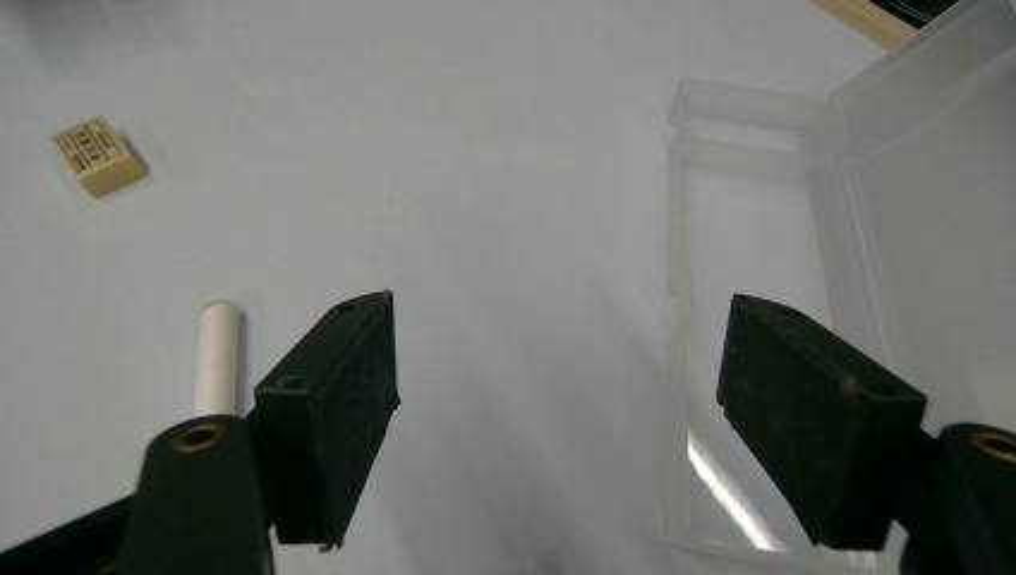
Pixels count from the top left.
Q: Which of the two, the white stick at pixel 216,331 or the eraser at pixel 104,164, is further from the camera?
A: eraser
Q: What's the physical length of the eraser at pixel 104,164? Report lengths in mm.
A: 34
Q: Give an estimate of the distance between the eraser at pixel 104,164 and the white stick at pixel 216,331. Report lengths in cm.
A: 10.3
